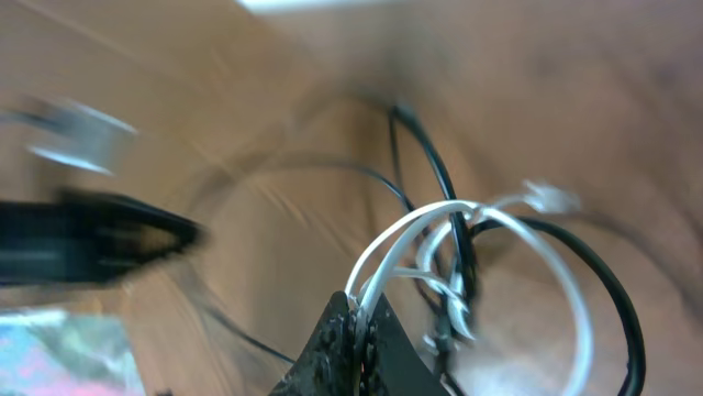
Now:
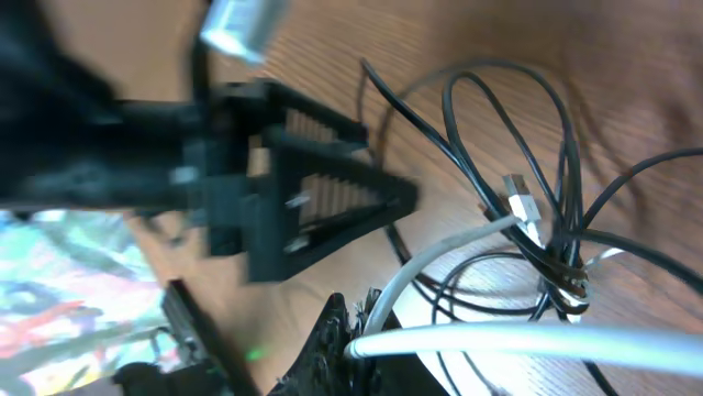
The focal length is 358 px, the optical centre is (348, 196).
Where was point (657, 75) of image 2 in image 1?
[610, 195]
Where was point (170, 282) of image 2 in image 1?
[158, 394]
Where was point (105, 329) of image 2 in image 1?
out of view
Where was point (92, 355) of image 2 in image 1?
out of view
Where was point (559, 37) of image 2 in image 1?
[520, 160]
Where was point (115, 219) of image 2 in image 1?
[115, 323]
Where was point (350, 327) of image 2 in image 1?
on the gripper
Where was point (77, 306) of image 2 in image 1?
out of view
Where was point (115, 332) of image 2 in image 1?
out of view
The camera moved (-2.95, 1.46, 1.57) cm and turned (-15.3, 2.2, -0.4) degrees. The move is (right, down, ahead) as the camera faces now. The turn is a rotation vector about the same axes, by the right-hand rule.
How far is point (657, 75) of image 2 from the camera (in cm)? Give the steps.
Same point in image 1: (610, 195)
Lens distortion: small
With the camera's turn undone = (610, 195) rotated by (15.3, -2.2, 0.4) degrees = (599, 100)
Disparity in x = 599 − 657 = -58 px
Pixels from centre = 599 − 348 = 251 px
Depth = (focal length × move right − pixels from centre × move ahead) / disparity = (358 × (-2.95) − 251 × 1.57) / (-58) = (-1056.1 − 394.07) / (-58) = -1450.17 / (-58) = 25.0 cm
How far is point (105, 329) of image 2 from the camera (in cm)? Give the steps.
Same point in image 1: out of view, so can't triangulate
Depth by eye ≈ 106.4 cm
